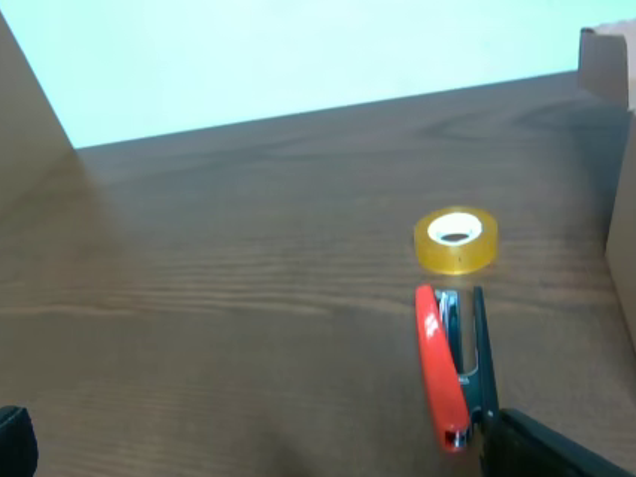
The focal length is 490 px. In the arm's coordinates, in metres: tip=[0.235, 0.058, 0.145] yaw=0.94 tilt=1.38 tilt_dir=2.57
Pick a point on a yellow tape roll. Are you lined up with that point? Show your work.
Yellow tape roll: at (456, 240)
Where the gripper would land if lowered straight down: below the picture
Offset right in the picture ≈ 0.109 m
Offset up in the picture ≈ 0.228 m
Picture right, in the arm's axes = (cos(yaw), sin(yaw)) = (cos(0.94), sin(0.94)) = (0.590, 0.808)
Picture up, in the arm's axes = (-sin(yaw), cos(yaw)) = (-0.808, 0.590)
Move = offset right · picture right + offset up · picture up = 0.109 · (0.590, 0.808) + 0.228 · (-0.808, 0.590) = (-0.120, 0.223) m
New position = tip + move = (0.235, 0.058) + (-0.120, 0.223) = (0.115, 0.281) m
Length of the move = √((-0.120)² + 0.223²) = 0.253 m
Lined up (within 0.02 m)? 0.253 ≥ 0.02, so no
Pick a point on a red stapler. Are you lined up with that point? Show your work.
Red stapler: at (453, 359)
Where the gripper would land if lowered straight down: below the picture
Offset right in the picture ≈ 0.073 m
Offset up in the picture ≈ 0.120 m
Picture right, in the arm's axes = (cos(yaw), sin(yaw)) = (cos(0.94), sin(0.94)) = (0.590, 0.808)
Picture up, in the arm's axes = (-sin(yaw), cos(yaw)) = (-0.808, 0.590)
Move = offset right · picture right + offset up · picture up = 0.073 · (0.590, 0.808) + 0.120 · (-0.808, 0.590) = (-0.054, 0.130) m
New position = tip + move = (0.235, 0.058) + (-0.054, 0.130) = (0.181, 0.188) m
Length of the move = √((-0.054)² + 0.130²) = 0.141 m
Lined up (within 0.02 m)? 0.141 ≥ 0.02, so no
